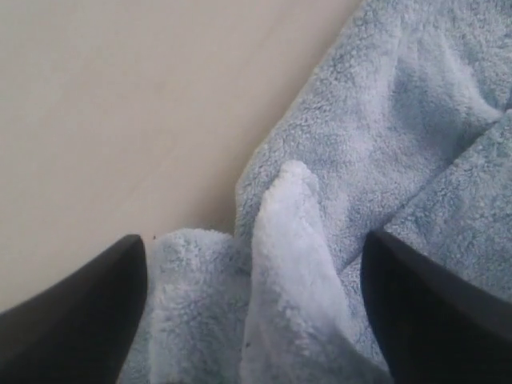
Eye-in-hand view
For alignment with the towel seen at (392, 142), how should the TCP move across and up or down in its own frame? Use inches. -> right: 2.5 in; up: 0.8 in
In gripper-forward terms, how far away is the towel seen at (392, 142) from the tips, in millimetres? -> 76 mm
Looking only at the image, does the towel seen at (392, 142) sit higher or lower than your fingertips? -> higher
